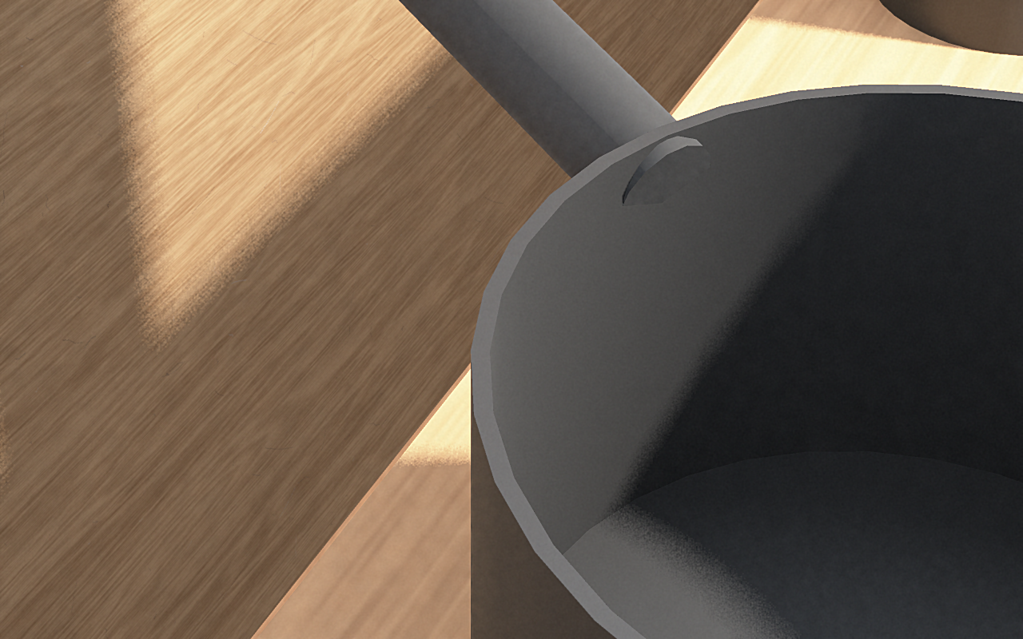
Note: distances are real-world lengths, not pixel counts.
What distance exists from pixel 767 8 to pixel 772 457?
0.20m

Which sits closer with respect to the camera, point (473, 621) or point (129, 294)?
point (473, 621)

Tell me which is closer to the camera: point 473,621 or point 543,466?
point 473,621

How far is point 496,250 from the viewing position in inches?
47.96

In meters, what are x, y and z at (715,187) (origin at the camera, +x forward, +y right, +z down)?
(0.373, 0.039, -0.025)

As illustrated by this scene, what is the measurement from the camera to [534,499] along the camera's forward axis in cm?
37.5

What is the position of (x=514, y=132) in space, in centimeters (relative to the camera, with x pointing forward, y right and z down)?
(118.1, 0.2, -11.2)

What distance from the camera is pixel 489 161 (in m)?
1.16

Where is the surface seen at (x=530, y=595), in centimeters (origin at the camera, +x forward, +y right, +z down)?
(28.4, 0.3, 4.0)

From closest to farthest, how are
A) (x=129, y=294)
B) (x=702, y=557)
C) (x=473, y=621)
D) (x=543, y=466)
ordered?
(x=473, y=621), (x=543, y=466), (x=702, y=557), (x=129, y=294)

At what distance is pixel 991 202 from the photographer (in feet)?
1.26

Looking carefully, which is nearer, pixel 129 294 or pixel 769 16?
pixel 769 16

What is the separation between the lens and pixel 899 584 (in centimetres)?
39.8

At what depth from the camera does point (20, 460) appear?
78.8 cm

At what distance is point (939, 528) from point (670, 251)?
0.09 m

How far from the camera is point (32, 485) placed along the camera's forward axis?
0.80 metres

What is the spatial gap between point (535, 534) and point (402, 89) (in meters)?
0.75

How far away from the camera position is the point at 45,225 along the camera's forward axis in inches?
29.54

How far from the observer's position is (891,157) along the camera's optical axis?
0.38m

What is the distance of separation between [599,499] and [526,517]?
4.86 inches

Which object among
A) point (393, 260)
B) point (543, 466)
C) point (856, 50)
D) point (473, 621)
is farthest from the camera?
point (393, 260)

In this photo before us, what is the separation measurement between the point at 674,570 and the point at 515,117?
0.10m

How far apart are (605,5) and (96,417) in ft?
1.78
